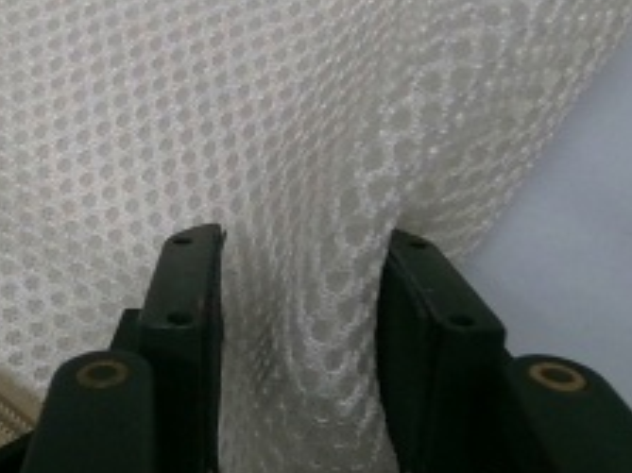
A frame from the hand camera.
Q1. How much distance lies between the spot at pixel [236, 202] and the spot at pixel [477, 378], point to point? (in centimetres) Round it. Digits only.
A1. 7

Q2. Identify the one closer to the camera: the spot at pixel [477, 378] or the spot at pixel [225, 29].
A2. spot at pixel [477, 378]

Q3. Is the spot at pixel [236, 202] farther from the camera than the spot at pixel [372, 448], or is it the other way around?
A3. spot at pixel [236, 202]

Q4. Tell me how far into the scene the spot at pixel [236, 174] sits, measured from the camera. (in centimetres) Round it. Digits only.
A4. 14

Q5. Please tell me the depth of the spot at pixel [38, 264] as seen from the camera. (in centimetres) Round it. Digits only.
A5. 13

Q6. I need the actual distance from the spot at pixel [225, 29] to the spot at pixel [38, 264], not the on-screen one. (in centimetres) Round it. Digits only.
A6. 7

